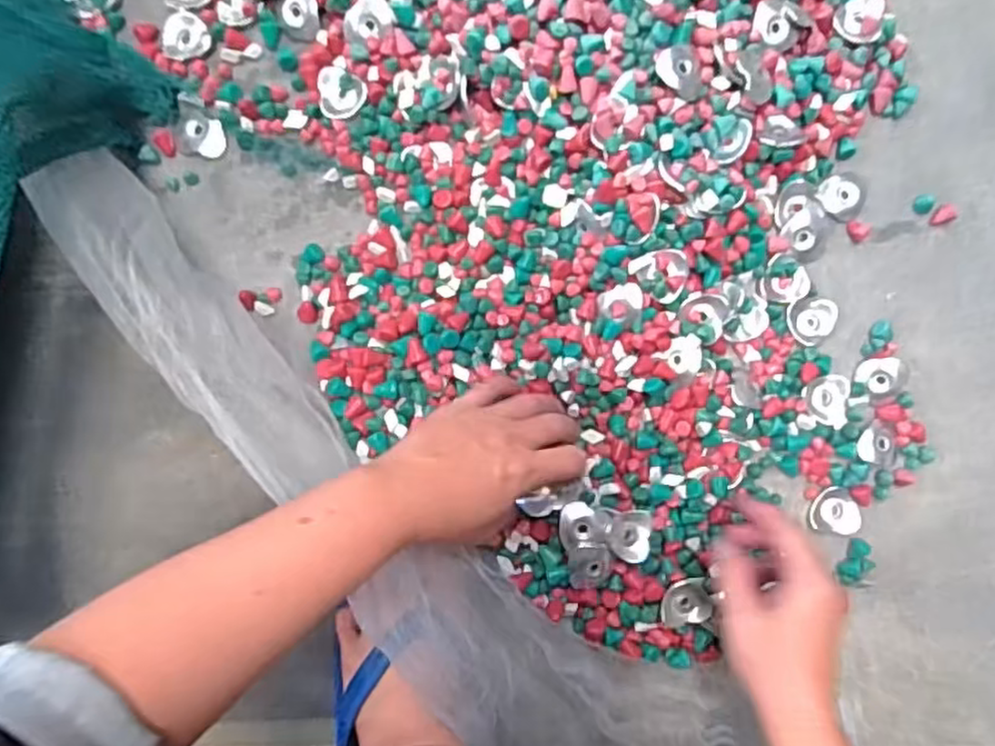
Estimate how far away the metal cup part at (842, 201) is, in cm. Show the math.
Edge pixels: (815, 198), (864, 198)
Real size ≈ 3.6 cm
Size in pixels = 864 - 815 = 49 px
Focal length ≈ 710 px
Depth = focal length · real size / size in pixels = 710 · 3.6 / 49 = 52.2 cm
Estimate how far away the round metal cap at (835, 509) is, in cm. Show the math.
Edge pixels: (807, 512), (861, 512)
Real size ≈ 4.0 cm
Size in pixels = 861 - 807 = 54 px
Depth = focal length · real size / size in pixels = 710 · 4.0 / 54 = 52.6 cm
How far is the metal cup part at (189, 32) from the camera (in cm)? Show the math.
Edge pixels: (182, 8), (181, 61)
Real size ≈ 3.8 cm
Size in pixels = √((182 - 181)² + (61 - 8)²) = 53 px
Depth = focal length · real size / size in pixels = 710 · 3.8 / 53 = 50.9 cm
